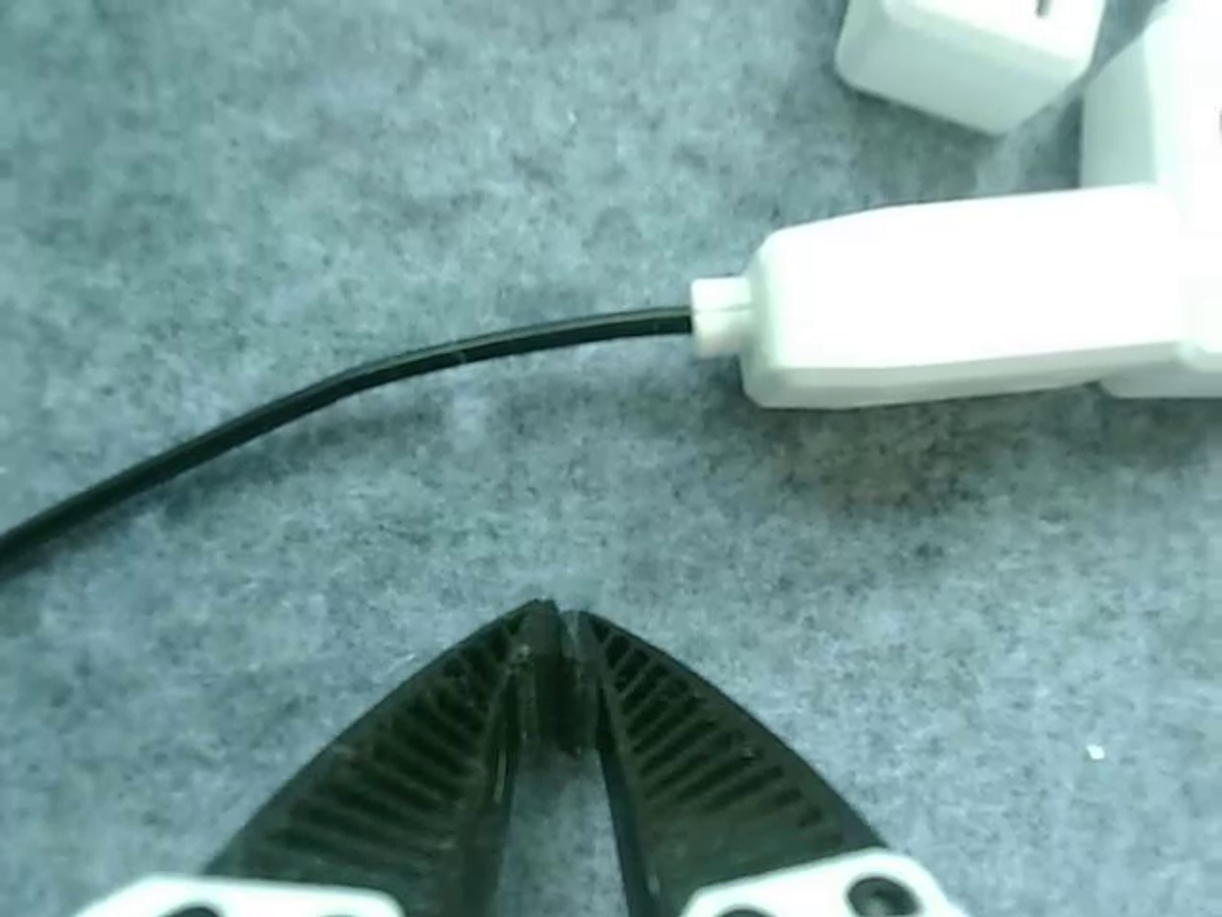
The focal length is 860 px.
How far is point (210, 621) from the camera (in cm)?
11.9
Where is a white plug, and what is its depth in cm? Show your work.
Position in the image: (978, 65)
Edge pixels: (837, 66), (1087, 66)
Apparent size = 1087 − 837 = 250 px
Physical size ≈ 3.3 cm
Depth = focal length × physical size / apparent size = 860 × 3.3 / 250 = 11.4 cm
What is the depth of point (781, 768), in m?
0.089
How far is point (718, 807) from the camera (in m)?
0.084
